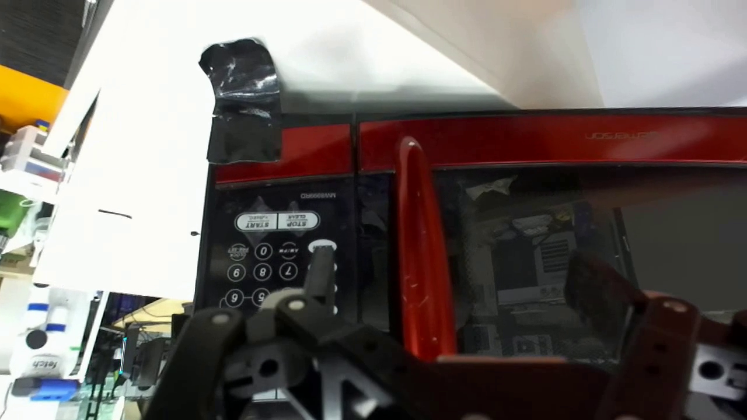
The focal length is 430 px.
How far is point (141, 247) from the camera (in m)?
0.658
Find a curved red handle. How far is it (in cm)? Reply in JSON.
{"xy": [429, 333], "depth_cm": 21.9}
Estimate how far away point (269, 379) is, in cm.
11.5
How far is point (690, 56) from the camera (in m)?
0.690
